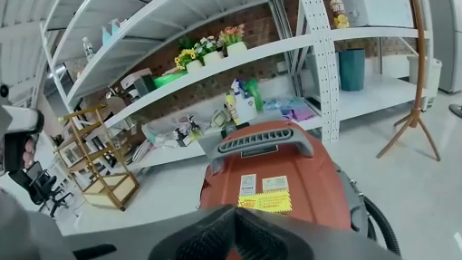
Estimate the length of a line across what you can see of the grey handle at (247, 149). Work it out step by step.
Physical span ≈ 13.4 cm
Opposite edges: (210, 156), (307, 140)
Apparent span = √((307 - 210)² + (156 - 140)²) = 98 px
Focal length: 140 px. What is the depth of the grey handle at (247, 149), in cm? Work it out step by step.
Depth = focal length · physical span / apparent span = 140 · 13.4 / 98 = 19.1 cm
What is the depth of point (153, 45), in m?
0.977
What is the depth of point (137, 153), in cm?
105.7
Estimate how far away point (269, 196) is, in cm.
15.6
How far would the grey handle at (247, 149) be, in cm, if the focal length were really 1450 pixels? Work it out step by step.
Depth = focal length · physical span / apparent span = 1450 · 13.4 / 98 = 198.3 cm
